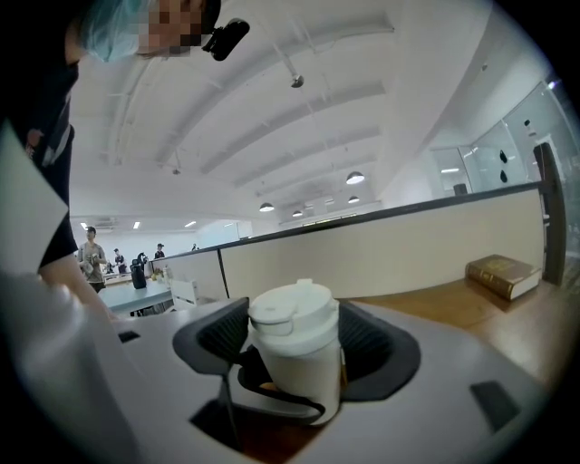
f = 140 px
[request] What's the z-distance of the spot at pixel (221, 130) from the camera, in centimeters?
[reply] roughly 241.1 centimeters
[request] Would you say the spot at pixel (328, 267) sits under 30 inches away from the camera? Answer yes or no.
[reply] yes
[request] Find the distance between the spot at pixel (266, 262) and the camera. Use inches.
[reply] roughly 22.6 inches
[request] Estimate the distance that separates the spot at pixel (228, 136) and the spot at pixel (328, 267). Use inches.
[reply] roughly 144.1 inches
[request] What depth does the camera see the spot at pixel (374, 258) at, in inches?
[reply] roughly 16.3 inches
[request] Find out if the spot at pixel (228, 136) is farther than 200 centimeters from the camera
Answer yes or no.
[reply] yes
